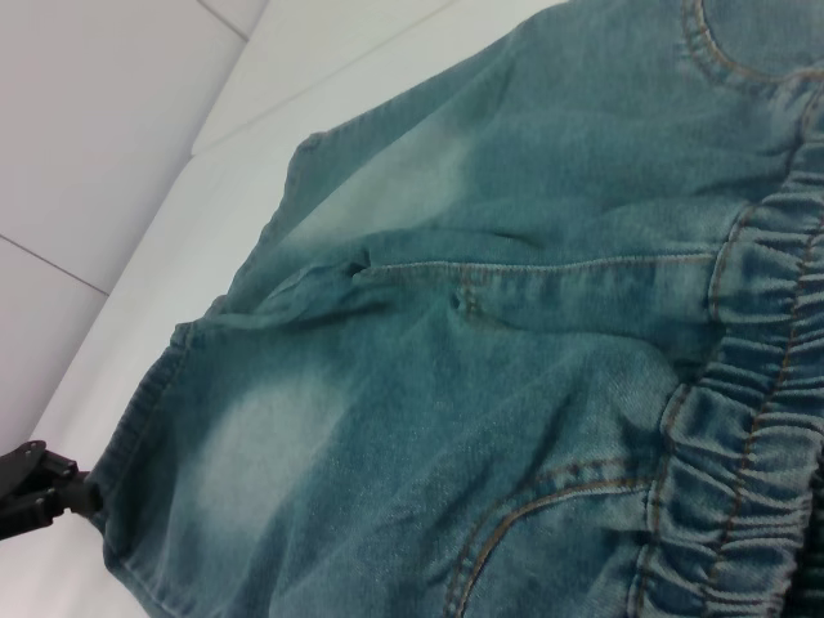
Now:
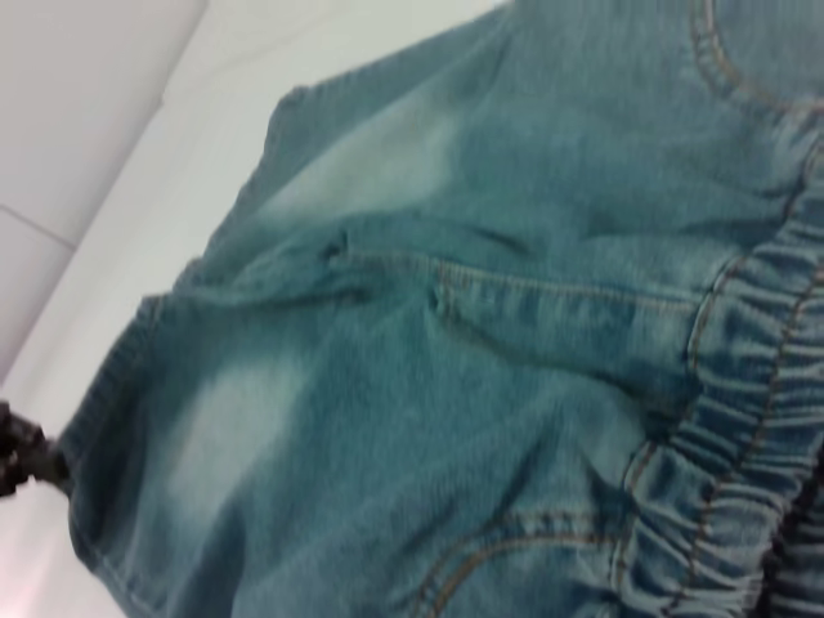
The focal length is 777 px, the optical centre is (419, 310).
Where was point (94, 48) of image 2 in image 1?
[117, 109]
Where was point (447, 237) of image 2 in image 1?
[464, 243]
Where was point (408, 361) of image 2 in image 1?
[432, 357]
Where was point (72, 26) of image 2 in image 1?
[96, 89]
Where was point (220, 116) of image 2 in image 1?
[239, 165]
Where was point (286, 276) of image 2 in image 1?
[312, 294]
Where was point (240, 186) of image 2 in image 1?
[261, 225]
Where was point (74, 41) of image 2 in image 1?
[97, 103]
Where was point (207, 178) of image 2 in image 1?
[229, 221]
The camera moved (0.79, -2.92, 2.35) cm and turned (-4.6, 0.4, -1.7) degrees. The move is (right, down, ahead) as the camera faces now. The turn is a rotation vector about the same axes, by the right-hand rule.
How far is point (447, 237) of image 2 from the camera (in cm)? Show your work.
Match in image 1: (464, 243)
Lens distortion: small
Without the rotation = (464, 243) rotated by (4.6, -0.4, 1.7) degrees = (462, 181)
Disparity in y = 181 − 237 = -56 px
Pixels from centre = 181 − 310 = -129 px
Depth = (focal length × move down − pixels from centre × move ahead) / disparity = (777 × (-2.92) − (-129) × 2.35) / (-56) = (-2268.84 − (-303.15)) / (-56) = -1965.69 / (-56) = 35.1 cm
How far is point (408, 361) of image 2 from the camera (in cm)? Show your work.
Match in image 1: (432, 357)
Lens distortion: small
Without the rotation = (432, 357) rotated by (4.6, -0.4, 1.7) degrees = (426, 295)
Disparity in y = 295 − 361 = -66 px
Pixels from centre = 295 − 310 = -15 px
Depth = (focal length × move down − pixels from centre × move ahead) / disparity = (777 × (-2.92) − (-15) × 2.35) / (-66) = (-2268.84 − (-35.25)) / (-66) = -2233.59 / (-66) = 33.8 cm
